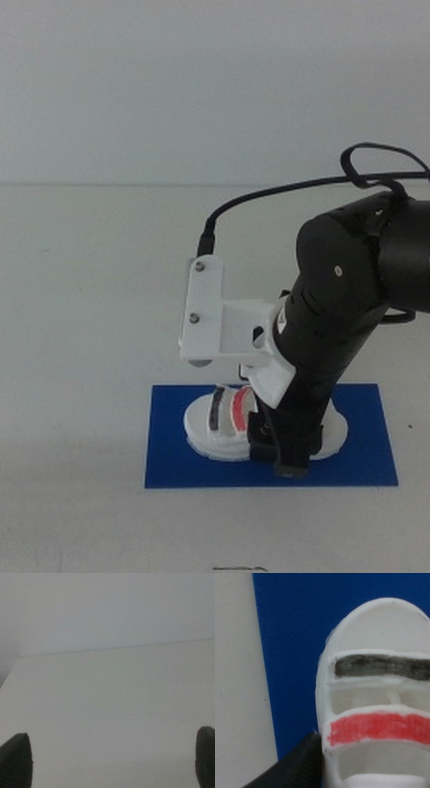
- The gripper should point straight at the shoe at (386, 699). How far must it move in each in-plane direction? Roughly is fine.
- right 0 cm / up 3 cm
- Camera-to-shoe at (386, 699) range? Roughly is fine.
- about 9 cm
